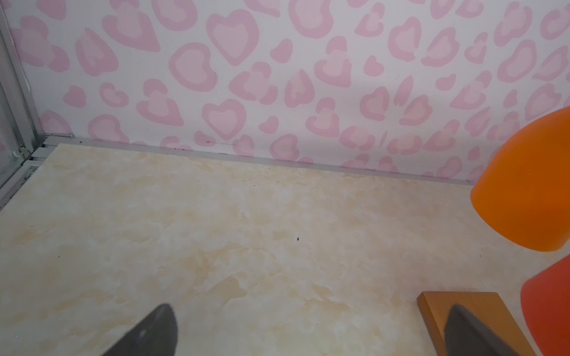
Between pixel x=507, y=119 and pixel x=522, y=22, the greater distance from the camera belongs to pixel x=507, y=119.
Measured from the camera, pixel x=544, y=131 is 20.7cm away.
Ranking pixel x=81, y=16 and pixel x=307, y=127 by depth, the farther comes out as pixel x=307, y=127.
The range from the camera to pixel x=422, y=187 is 55.1cm.
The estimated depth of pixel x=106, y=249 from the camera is 34.9cm.
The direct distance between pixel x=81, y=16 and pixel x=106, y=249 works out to 28.8cm.
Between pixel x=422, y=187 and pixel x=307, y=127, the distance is 26.2cm.
